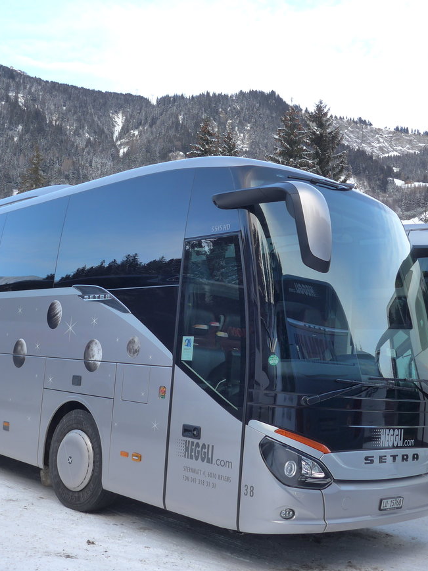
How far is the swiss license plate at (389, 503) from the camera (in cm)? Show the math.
Endpoints: (379, 505), (403, 502)
Actual size ≈ 20.1 cm
Size in pixels = sqrt((403 - 379)^2 + (505 - 502)^2) = 24 px
Focal length ≈ 660 px
Distance from the camera = focal length * actual size / size in pixels = 660 * 20.1 / 24 = 552.8 cm
